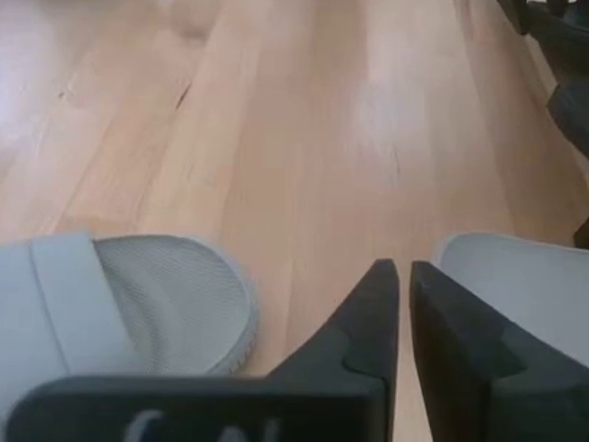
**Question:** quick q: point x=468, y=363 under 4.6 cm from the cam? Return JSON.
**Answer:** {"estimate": false}

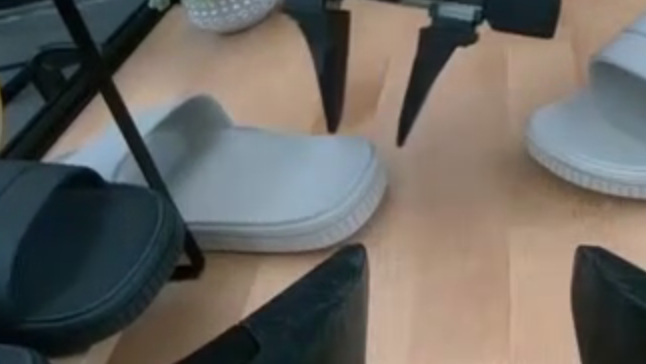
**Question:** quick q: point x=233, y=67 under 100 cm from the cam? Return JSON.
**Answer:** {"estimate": true}

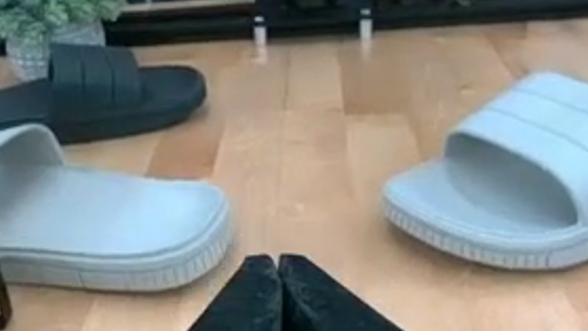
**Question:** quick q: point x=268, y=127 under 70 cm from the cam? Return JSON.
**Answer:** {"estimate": true}

